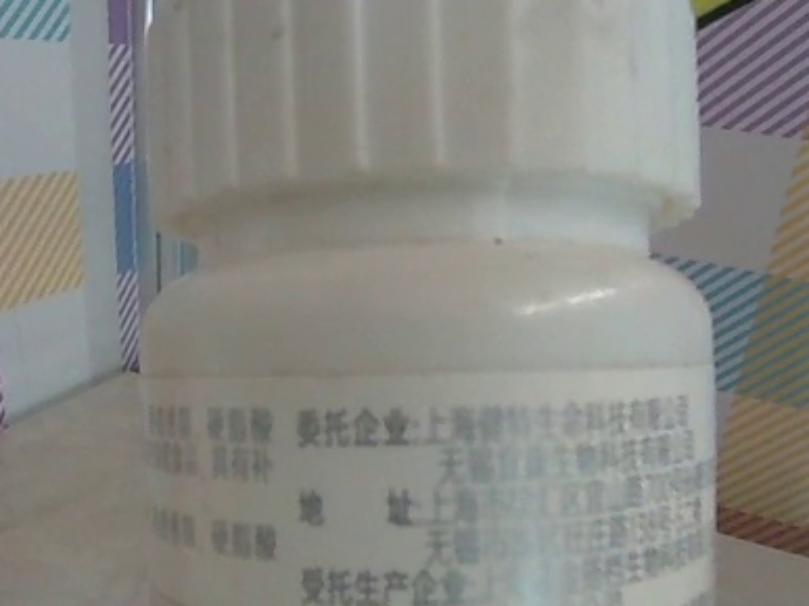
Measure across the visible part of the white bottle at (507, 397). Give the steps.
Real size: about 4.2 cm
Edges: (145, 397), (713, 397)
Size in the image = 713 - 145 = 568 px
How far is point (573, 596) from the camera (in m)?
0.051
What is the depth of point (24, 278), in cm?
57.8
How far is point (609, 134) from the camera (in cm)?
5.4
